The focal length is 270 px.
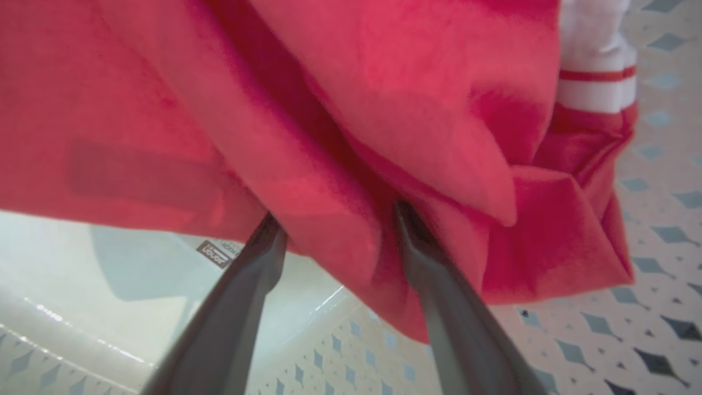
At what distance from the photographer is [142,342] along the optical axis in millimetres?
140

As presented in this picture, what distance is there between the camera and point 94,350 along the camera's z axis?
0.420ft

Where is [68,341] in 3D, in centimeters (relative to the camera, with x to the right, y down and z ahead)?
(-13.5, 7.4, 12.1)

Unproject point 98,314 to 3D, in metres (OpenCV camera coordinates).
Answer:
(-0.124, 0.062, 0.128)

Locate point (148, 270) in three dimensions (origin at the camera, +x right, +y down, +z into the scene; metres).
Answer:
(-0.098, 0.040, 0.129)

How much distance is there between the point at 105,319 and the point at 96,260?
0.034 metres

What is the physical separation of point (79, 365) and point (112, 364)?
1.5cm

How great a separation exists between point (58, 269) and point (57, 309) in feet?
0.074

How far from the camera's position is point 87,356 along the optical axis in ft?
0.407

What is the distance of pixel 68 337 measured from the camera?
0.121 metres

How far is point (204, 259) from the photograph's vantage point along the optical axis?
13.4cm

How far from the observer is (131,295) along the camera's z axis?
0.130 m

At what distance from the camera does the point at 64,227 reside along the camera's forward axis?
0.366 feet

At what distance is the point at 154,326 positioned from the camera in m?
0.139

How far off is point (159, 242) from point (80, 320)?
0.191 feet

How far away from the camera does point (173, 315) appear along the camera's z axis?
14.0cm
